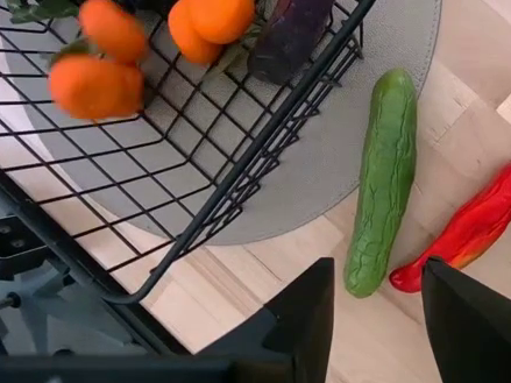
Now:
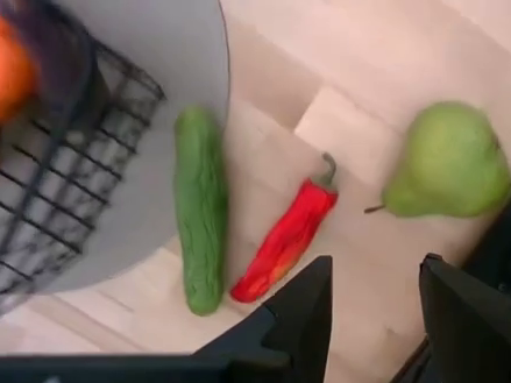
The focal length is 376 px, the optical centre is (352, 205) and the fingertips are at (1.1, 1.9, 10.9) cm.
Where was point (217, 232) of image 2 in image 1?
[399, 206]
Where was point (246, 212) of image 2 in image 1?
[423, 192]
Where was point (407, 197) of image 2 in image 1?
out of view
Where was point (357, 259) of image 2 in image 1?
out of view
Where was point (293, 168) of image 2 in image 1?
[488, 150]
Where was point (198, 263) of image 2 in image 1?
[374, 237]
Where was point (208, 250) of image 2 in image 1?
[387, 225]
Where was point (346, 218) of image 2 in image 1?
out of view
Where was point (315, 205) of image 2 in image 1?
out of view
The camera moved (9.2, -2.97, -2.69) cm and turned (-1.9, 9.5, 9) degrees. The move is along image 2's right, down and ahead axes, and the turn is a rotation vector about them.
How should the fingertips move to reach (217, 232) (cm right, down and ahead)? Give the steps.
Same point in image 1: (399, 206)
Lens distortion: small
Without the rotation = (399, 206) rotated by (1.9, -9.5, -9) degrees = (335, 191)
Parallax in x = 335 - 217 = 118 px
Pixels from centre = 335 - 352 = -17 px
Depth = (focal length · move right - pixels from centre · move ahead) / parallax = (376 · 9.2 - (-17) · (-2.69)) / 118 = (3459.2 - 45.73) / 118 = 3413.47 / 118 = 28.9 cm
Right of the camera = (x - centre x) · depth / focal length = (217 - 352) · 28.9 / 376 = -10.4 cm
Down from the camera = (y - centre y) · depth / focal length = (232 - 205) · 28.9 / 376 = 2.1 cm
From the fingertips = (right, down, depth) - fingertips = (-10.4, 2.1, 28.9) - (1.1, 1.9, 10.9) = (-11.5, 0.2, 18.0) cm
Between the fingers? no
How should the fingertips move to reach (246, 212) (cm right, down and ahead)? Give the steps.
Same point in image 1: (423, 192)
Lens distortion: small
Without the rotation = (423, 192) rotated by (1.9, -9.5, -9) degrees = (356, 174)
Parallax in x = 356 - 246 = 110 px
Pixels from centre = 356 - 352 = 4 px
Depth = (focal length · move right - pixels from centre · move ahead) / parallax = (376 · 9.2 - 4 · (-2.69)) / 110 = (3459.2 - (-10.76)) / 110 = 3469.96 / 110 = 31.5 cm
Right of the camera = (x - centre x) · depth / focal length = (246 - 352) · 31.5 / 376 = -8.9 cm
Down from the camera = (y - centre y) · depth / focal length = (212 - 205) · 31.5 / 376 = 0.6 cm
From the fingertips = (right, down, depth) - fingertips = (-8.9, 0.6, 31.5) - (1.1, 1.9, 10.9) = (-10.0, -1.3, 20.6) cm
Between the fingers? no
